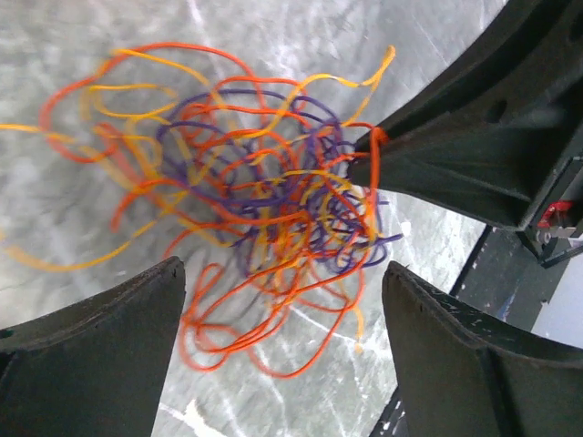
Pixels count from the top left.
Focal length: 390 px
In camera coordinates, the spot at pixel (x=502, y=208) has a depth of 0.170 m.
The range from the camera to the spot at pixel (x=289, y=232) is 0.215 m.
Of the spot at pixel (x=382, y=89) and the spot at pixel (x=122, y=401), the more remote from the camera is the spot at pixel (x=382, y=89).
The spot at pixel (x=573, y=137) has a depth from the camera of 0.118 m.
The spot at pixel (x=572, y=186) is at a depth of 0.139 m.
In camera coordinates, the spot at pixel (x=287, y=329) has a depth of 0.232 m.
